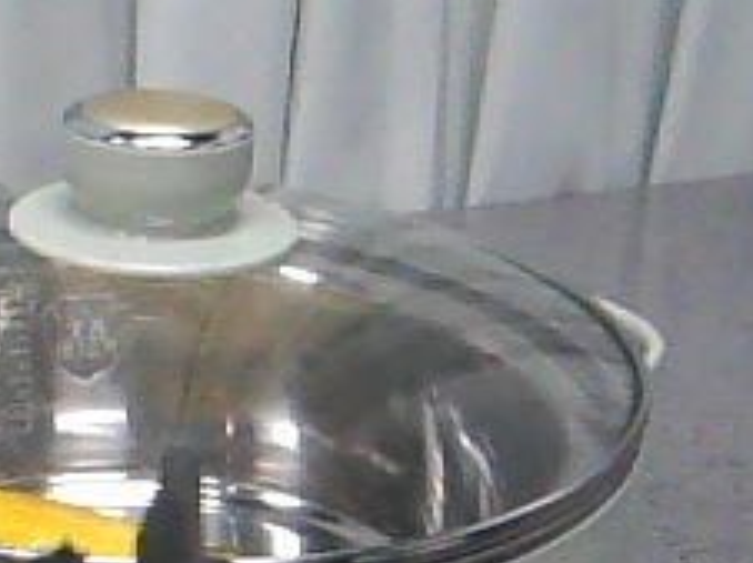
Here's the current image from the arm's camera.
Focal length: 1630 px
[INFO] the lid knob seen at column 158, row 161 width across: 4.3 centimeters.
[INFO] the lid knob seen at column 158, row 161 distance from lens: 36.7 centimeters.
